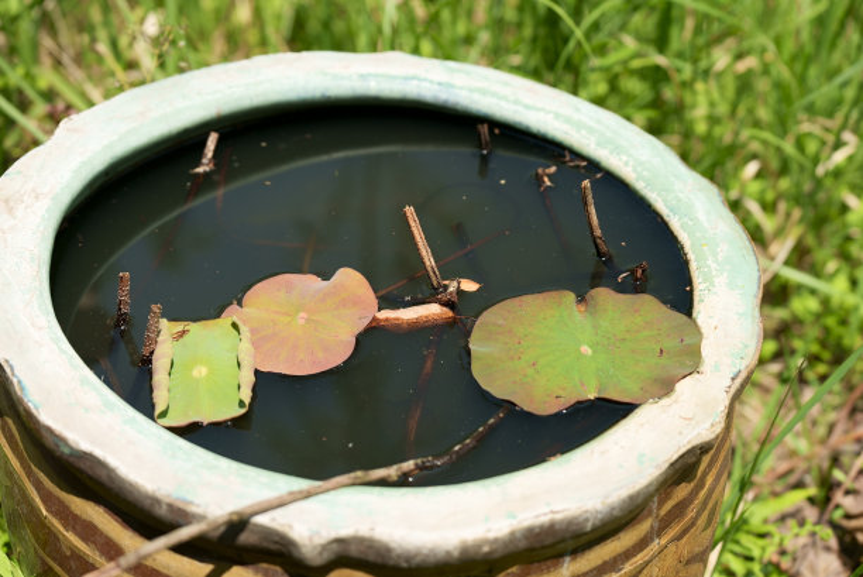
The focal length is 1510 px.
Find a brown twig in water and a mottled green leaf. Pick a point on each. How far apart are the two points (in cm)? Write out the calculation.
Brown twig in water: pixel (442, 263), depth ≈ 100.4 cm
Mottled green leaf: pixel (583, 350), depth ≈ 91.8 cm
Offset across the image ≈ 10.1 cm
Depth offset = 100.4 - 91.8 = 8.6 cm
Straight-line distance = sqrt(offset across the image^2 + depth offset^2) = sqrt(10.1^2 + 8.6^2) = 13.3 cm
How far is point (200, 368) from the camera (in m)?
0.893
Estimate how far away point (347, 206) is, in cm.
104.2
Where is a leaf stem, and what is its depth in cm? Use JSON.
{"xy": [423, 248], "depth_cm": 94.9}
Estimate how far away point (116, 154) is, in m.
0.983
